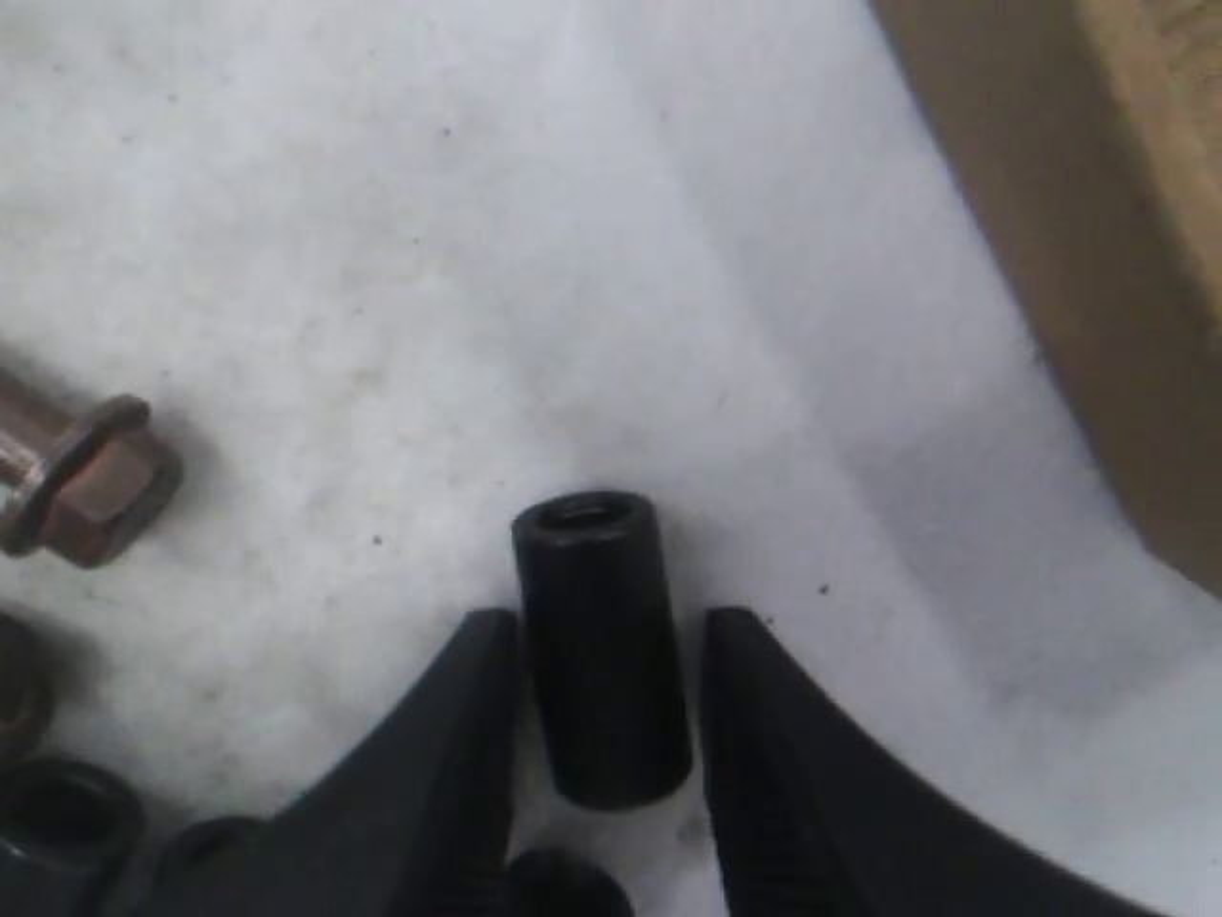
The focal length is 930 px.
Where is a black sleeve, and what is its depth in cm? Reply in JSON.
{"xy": [594, 595], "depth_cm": 10.5}
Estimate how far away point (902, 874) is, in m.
0.064
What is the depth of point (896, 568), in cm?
12.5
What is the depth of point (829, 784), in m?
0.078
